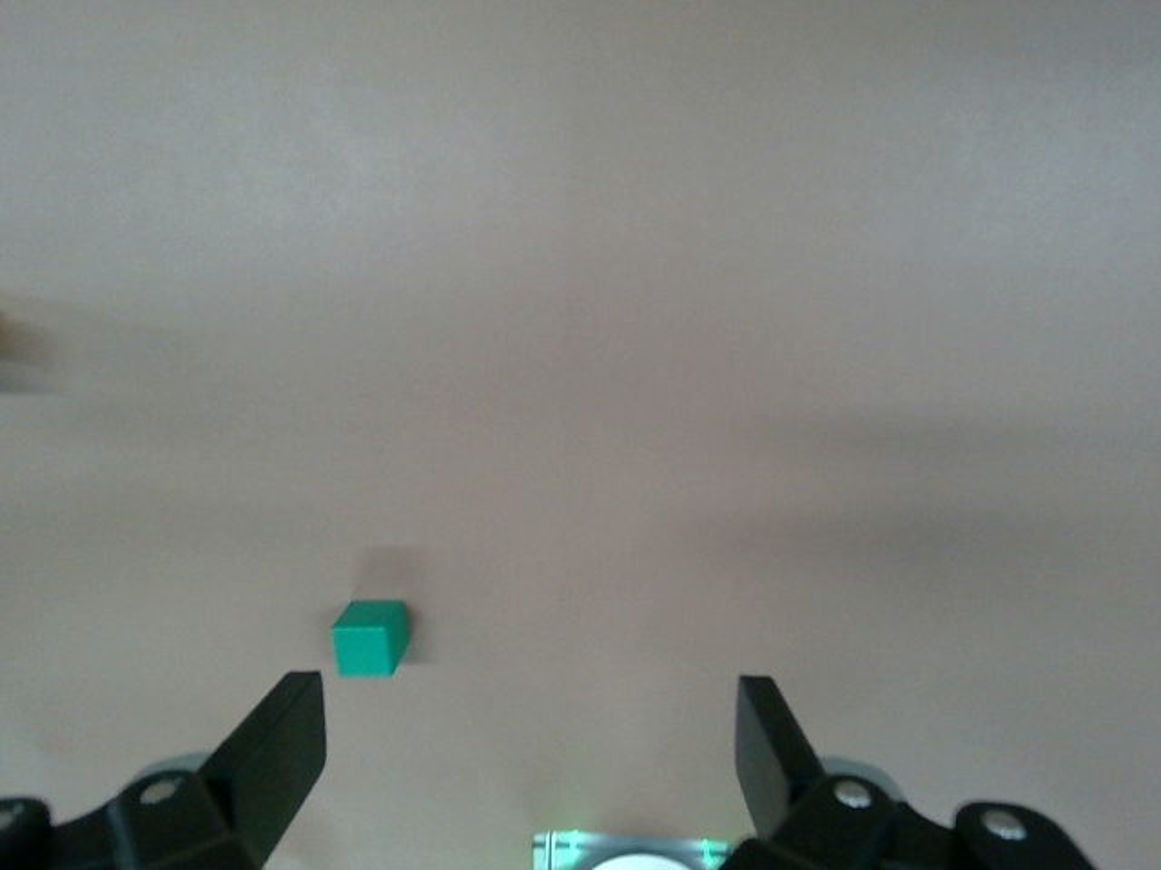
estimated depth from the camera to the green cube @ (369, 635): 59.2 centimeters
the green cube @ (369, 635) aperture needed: 6.4 centimeters
